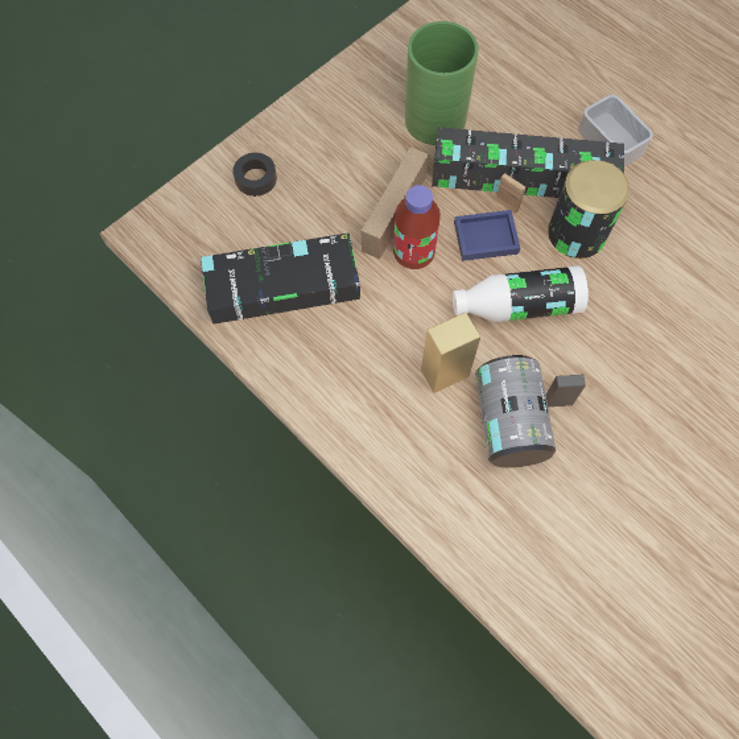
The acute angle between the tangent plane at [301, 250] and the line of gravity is 90 deg.
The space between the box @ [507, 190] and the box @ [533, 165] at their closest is 0.7cm.
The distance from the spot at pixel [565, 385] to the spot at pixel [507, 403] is 7.0cm.
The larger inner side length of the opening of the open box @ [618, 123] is 7.8cm.
